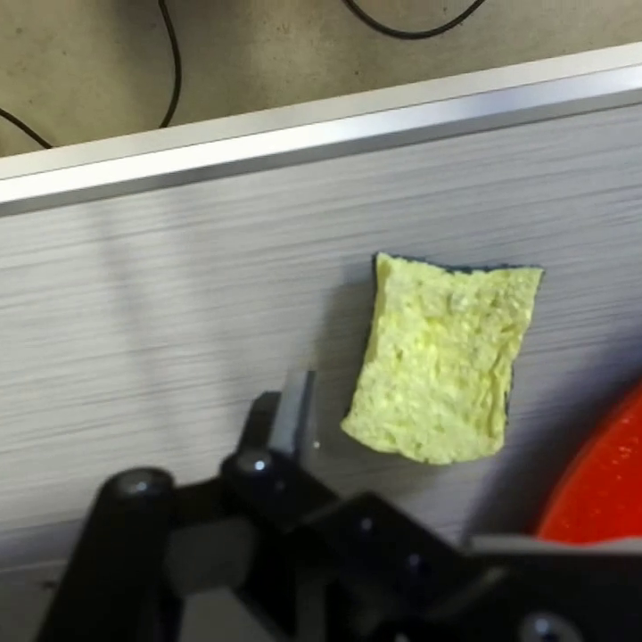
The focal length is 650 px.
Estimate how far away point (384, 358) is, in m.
0.211
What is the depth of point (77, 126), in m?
1.207
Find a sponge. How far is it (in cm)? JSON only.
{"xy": [452, 313], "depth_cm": 21.0}
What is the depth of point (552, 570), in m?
0.093
